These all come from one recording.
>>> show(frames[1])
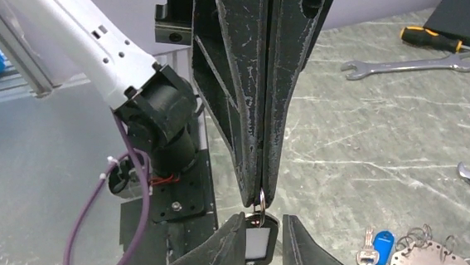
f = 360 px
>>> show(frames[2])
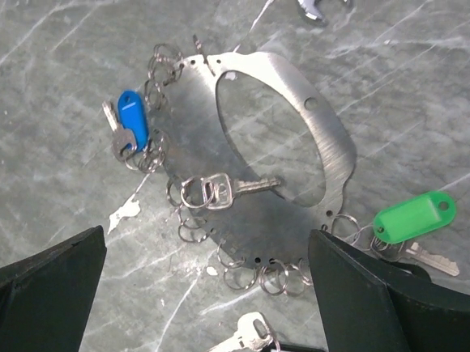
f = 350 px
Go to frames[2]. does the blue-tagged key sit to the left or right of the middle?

Left

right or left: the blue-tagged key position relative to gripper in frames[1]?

Right

